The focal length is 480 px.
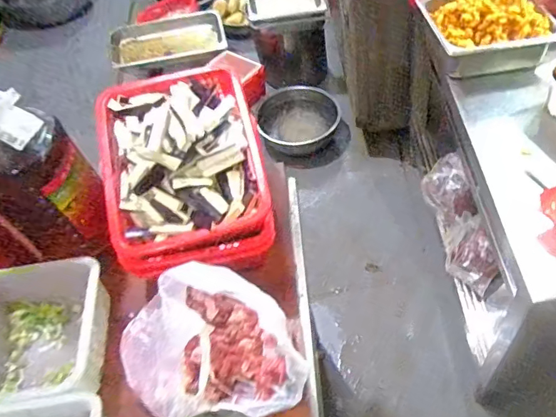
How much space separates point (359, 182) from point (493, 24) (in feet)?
3.431

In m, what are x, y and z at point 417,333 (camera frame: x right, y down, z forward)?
(0.511, 0.460, 1.655)

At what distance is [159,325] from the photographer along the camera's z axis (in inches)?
31.43

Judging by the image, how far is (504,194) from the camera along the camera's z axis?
0.948 m

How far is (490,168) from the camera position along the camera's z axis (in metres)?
1.004

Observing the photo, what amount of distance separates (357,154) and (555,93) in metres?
1.247

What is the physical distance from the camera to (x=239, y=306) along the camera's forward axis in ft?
2.777

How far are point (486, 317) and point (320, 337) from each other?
23.09 inches

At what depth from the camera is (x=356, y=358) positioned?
163.2 centimetres

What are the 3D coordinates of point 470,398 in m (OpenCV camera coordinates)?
(0.662, 0.660, 1.498)

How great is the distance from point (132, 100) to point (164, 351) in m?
0.447

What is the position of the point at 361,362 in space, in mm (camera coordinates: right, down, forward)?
(293, 549, 1618)

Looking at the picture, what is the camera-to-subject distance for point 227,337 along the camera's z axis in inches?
32.23

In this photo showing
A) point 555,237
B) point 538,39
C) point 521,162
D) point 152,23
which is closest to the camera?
point 555,237

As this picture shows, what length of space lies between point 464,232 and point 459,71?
1.848ft

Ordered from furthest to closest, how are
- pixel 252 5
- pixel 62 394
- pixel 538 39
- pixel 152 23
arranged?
1. pixel 152 23
2. pixel 252 5
3. pixel 538 39
4. pixel 62 394

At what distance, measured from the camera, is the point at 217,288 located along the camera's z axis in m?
0.763

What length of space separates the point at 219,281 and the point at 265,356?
5.43 inches

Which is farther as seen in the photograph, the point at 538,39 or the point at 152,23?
the point at 152,23

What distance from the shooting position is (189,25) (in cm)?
273.0

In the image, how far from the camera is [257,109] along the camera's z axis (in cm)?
241.0

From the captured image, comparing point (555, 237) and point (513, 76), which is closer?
point (555, 237)
